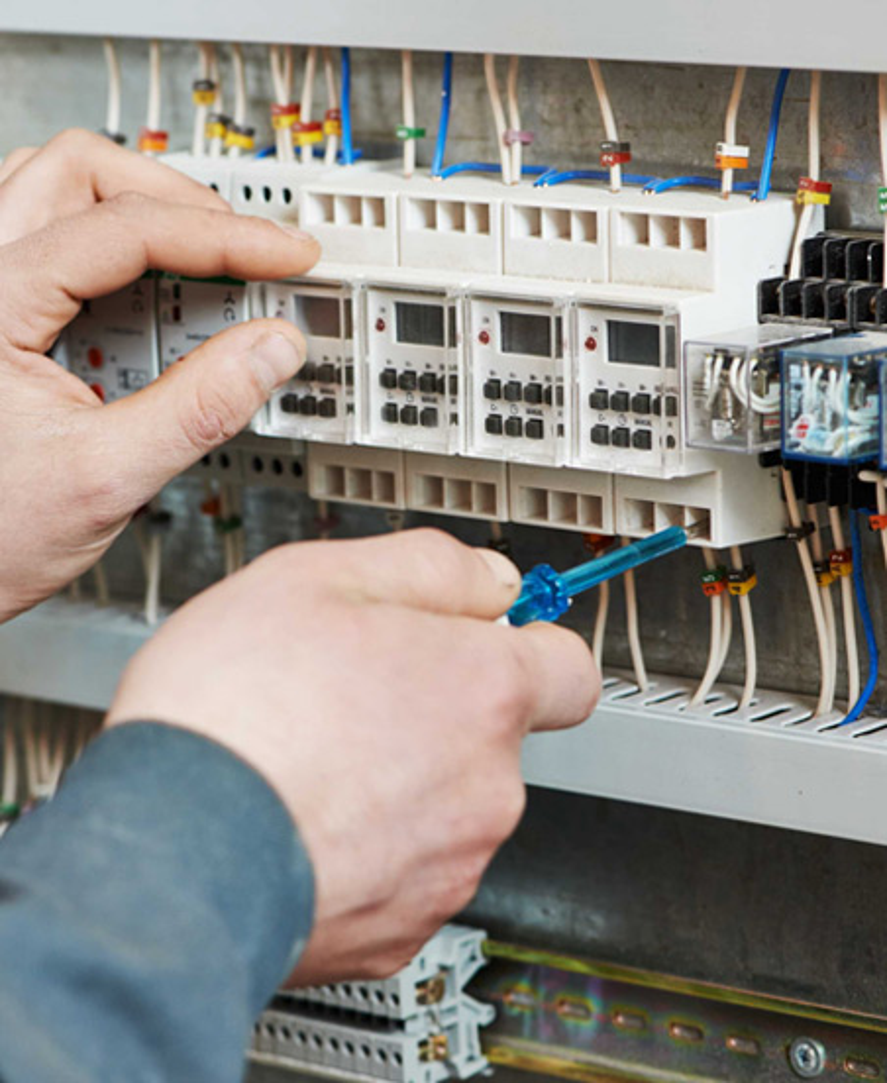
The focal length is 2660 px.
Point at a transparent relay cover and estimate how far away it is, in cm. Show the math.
Pixel: (738, 387)
Endpoints: (705, 448), (772, 324)
Size in pixels = √((772 - 705)² + (448 - 324)²) = 141 px
Actual size ≈ 3.5 cm
Distance from the camera = focal length × actual size / size in pixels = 2660 × 3.5 / 141 = 66.0 cm
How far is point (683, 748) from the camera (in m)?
0.719
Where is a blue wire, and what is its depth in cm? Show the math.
Pixel: (864, 622)
Endpoints: (858, 513), (858, 717)
Size in pixels = 717 - 513 = 204 px
Actual size ≈ 5.5 cm
Distance from the camera = focal length × actual size / size in pixels = 2660 × 5.5 / 204 = 71.7 cm
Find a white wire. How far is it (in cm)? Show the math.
Pixel: (813, 597)
Endpoints: (785, 469), (829, 709)
Size in pixels = √((829 - 785)² + (709 - 469)²) = 244 px
Actual size ≈ 6.6 cm
Distance from the camera = focal length × actual size / size in pixels = 2660 × 6.6 / 244 = 72.0 cm
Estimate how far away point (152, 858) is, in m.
0.464
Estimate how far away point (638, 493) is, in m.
0.698
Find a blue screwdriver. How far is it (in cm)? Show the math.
Pixel: (587, 575)
Endpoints: (507, 615), (701, 524)
Size in pixels = √((701 - 507)² + (615 - 524)²) = 214 px
Actual size ≈ 5.1 cm
Distance from the camera = focal length × actual size / size in pixels = 2660 × 5.1 / 214 = 63.4 cm
